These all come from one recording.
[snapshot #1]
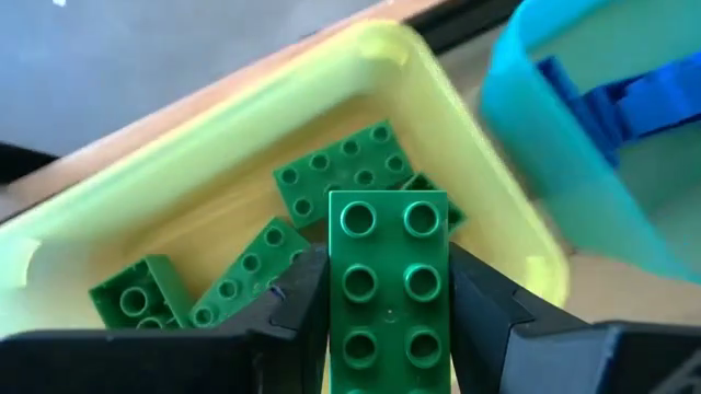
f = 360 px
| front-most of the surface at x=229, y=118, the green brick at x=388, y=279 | the green brick at x=388, y=279 |
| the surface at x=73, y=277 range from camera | 161 millimeters |
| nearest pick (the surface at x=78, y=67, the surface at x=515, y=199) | the surface at x=515, y=199 |
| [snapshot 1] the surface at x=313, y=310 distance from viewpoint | 72 millimeters |
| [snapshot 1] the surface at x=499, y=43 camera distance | 144 millimeters |
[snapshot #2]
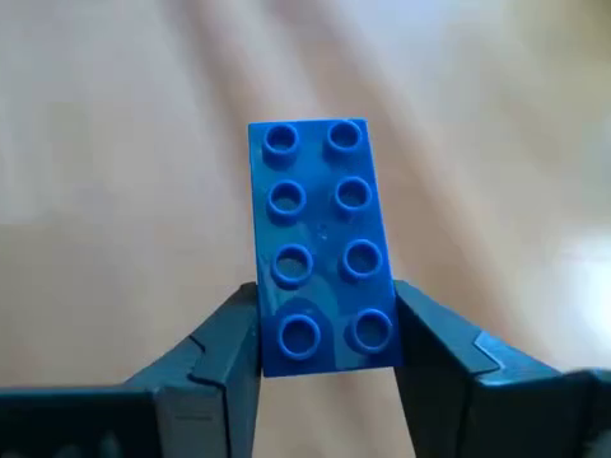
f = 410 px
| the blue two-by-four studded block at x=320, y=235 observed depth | 93 millimeters |
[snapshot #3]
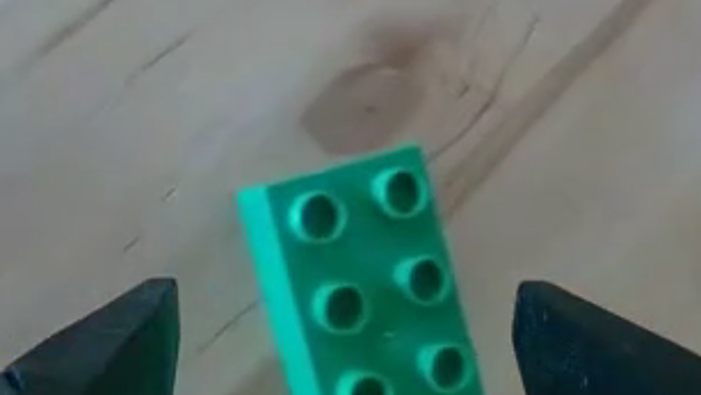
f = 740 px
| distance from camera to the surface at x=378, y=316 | 130 millimeters |
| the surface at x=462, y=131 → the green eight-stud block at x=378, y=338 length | 54 millimeters |
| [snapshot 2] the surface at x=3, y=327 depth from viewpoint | 129 millimeters |
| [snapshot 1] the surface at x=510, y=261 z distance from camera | 156 millimeters |
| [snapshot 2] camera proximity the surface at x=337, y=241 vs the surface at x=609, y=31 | the surface at x=337, y=241 |
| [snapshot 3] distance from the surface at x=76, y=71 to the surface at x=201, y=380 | 62 millimeters |
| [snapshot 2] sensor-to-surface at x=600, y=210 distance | 220 millimeters |
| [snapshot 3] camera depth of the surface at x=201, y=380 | 138 millimeters |
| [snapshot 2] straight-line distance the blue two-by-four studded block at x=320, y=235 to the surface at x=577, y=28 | 289 millimeters |
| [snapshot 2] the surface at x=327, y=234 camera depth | 93 millimeters |
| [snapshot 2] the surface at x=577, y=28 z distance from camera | 279 millimeters |
